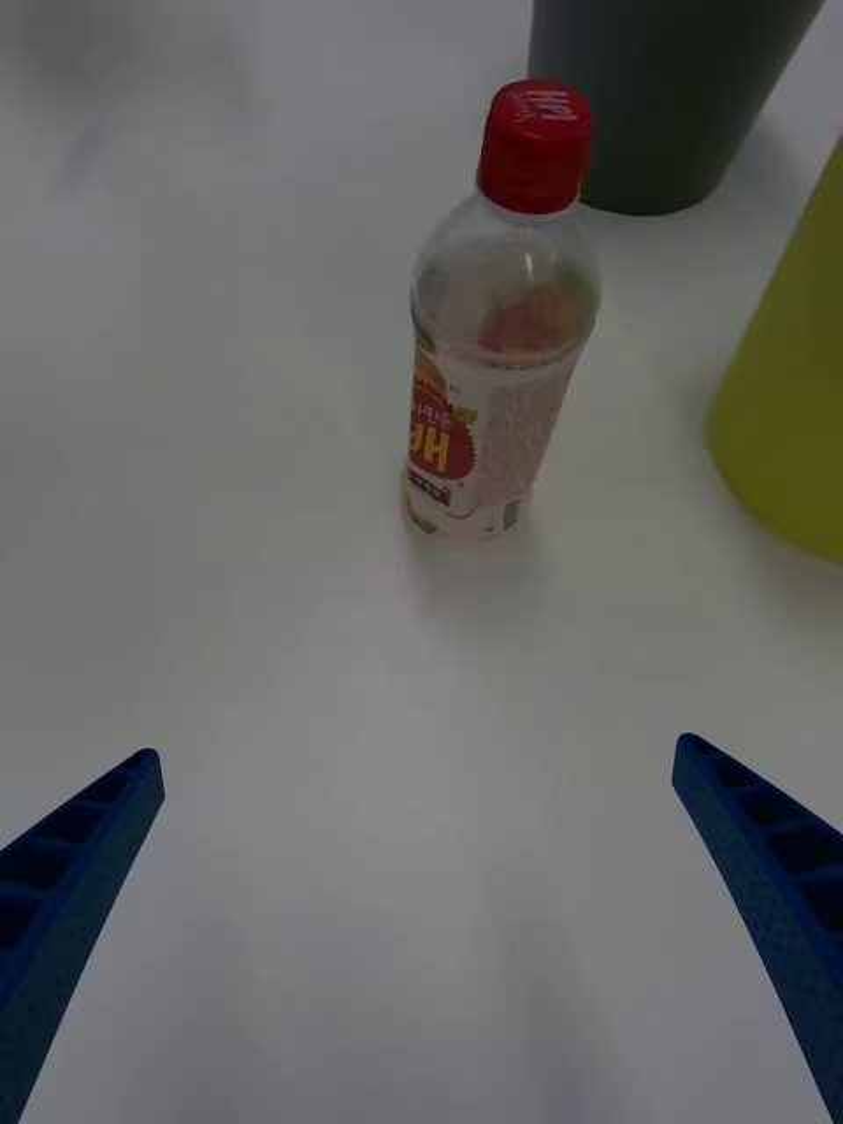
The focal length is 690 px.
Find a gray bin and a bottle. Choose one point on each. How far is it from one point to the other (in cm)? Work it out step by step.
Gray bin: at (668, 88), depth: about 41.3 cm
Bottle: at (494, 389), depth: about 24.7 cm
Difference across the image: about 25.9 cm
Depth difference = 41.3 - 24.7 = 16.6 cm
Total distance = sqrt(difference across the image^2 + depth difference^2) = sqrt(25.9^2 + 16.6^2) = 30.8 cm
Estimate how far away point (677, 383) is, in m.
0.422
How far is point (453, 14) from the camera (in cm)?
60.9
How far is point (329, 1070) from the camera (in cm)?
25.0
